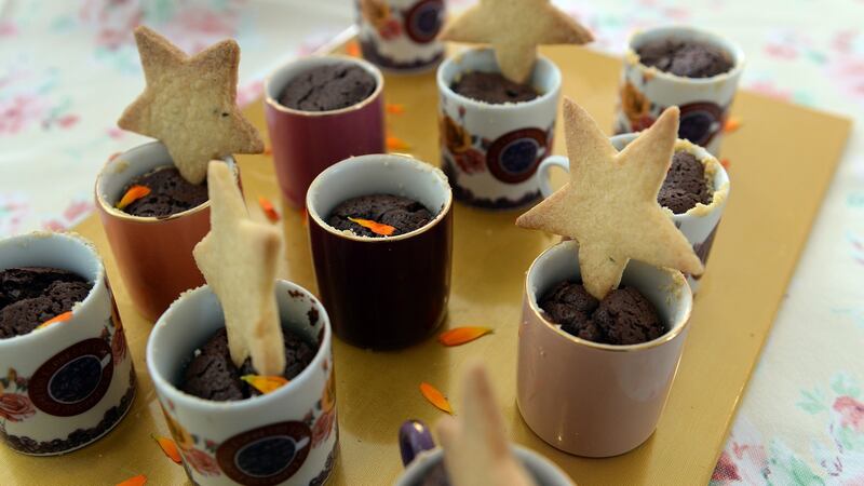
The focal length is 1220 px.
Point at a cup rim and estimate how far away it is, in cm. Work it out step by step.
Position in the image: (253, 400)
Edge pixels: (151, 374), (328, 343)
Span in the image = sqrt((328 - 151)^2 + (374 - 343)^2) = 180 px
Real span: about 5.6 cm
Distance from the camera = focal length * real span / span in the image = 1220 * 5.6 / 180 = 38.0 cm
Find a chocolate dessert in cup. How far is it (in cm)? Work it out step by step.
Position in the image: (604, 296)
Edge pixels: (588, 455), (669, 108)
Span in the image = sqrt((669 - 588)^2 + (455 - 108)^2) = 356 px
Real span: about 12.0 cm
Distance from the camera = focal length * real span / span in the image = 1220 * 12.0 / 356 = 41.1 cm
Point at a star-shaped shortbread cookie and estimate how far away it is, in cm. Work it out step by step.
Position in the image: (243, 273)
Edge pixels: (217, 161), (265, 373)
Span in the image = sqrt((265 - 217)^2 + (373 - 161)^2) = 217 px
Real span: about 6.7 cm
Distance from the camera = focal length * real span / span in the image = 1220 * 6.7 / 217 = 37.7 cm
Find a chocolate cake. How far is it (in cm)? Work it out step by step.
Position in the image: (227, 375)
Edge pixels: (181, 380), (314, 351)
Span in the image = sqrt((314 - 181)^2 + (380 - 351)^2) = 136 px
Real span: about 4.5 cm
Distance from the camera = focal length * real span / span in the image = 1220 * 4.5 / 136 = 40.4 cm
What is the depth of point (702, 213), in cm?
45.8
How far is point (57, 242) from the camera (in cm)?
44.2
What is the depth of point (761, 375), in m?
0.47
